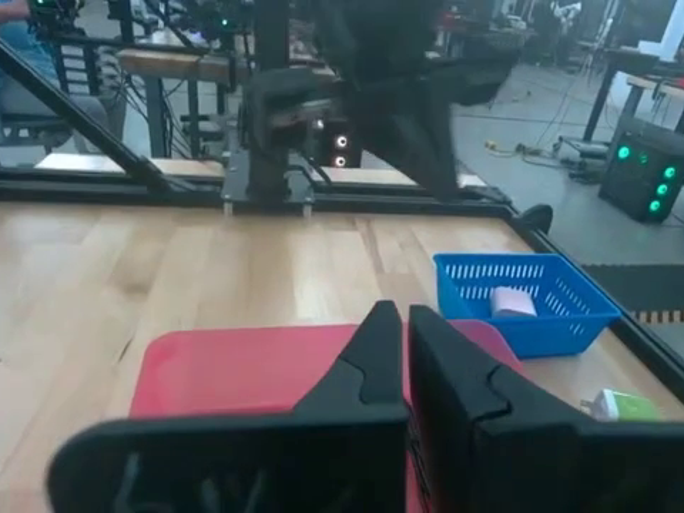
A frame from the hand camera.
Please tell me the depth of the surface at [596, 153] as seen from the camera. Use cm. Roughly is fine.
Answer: Close to 363 cm.
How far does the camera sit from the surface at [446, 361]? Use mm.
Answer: Around 76 mm.
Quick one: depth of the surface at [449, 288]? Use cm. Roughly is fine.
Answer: Its depth is about 44 cm.
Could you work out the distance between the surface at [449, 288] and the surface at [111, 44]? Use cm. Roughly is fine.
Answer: Best guess: 186 cm.
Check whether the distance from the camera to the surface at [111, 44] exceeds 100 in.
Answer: no
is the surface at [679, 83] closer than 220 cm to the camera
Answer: no
